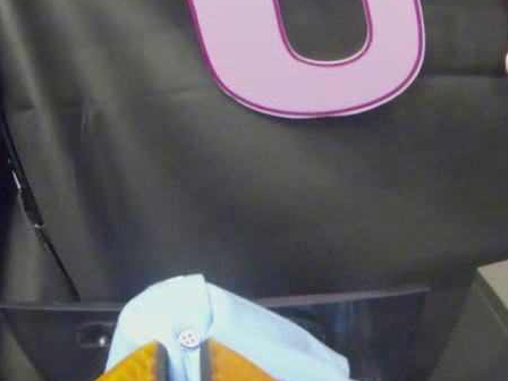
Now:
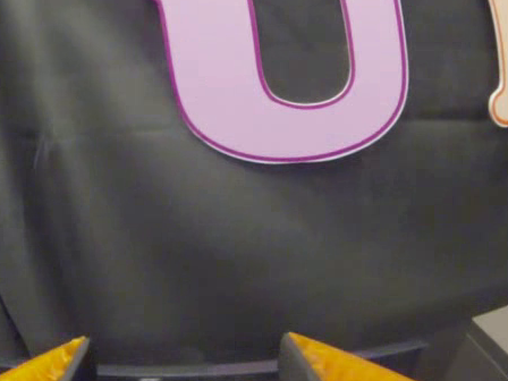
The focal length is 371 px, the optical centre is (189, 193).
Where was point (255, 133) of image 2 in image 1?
[283, 90]
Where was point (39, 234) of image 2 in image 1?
[90, 192]
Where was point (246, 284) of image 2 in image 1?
[282, 231]
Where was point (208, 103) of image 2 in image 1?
[236, 65]
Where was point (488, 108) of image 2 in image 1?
[505, 65]
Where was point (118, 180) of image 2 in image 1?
[160, 140]
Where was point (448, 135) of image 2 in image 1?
[469, 91]
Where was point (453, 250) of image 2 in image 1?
[477, 202]
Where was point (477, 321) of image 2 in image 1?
[484, 273]
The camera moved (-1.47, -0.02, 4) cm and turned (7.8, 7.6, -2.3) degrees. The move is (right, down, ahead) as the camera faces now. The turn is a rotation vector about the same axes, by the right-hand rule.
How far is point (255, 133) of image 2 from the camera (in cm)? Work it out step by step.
Match in image 1: (283, 90)
Lens distortion: too large to triangulate
Depth: about 40.5 cm
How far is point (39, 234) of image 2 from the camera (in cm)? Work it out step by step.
Match in image 1: (90, 192)
Lens distortion: too large to triangulate
Depth: about 39.6 cm
